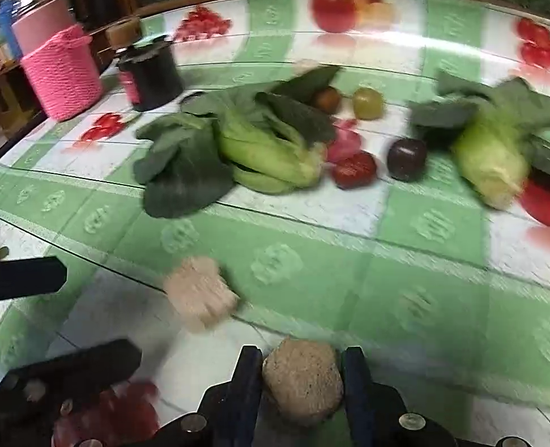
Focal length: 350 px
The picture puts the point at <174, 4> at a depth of 1.010 meters.
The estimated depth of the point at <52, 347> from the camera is 0.147 meters.
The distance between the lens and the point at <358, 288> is 0.147 meters.
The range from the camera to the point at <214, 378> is 0.127 meters.
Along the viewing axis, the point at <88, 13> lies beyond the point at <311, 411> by 0.963 meters.
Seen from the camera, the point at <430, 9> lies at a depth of 0.265 meters.
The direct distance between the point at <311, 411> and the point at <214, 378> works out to 0.047 meters.
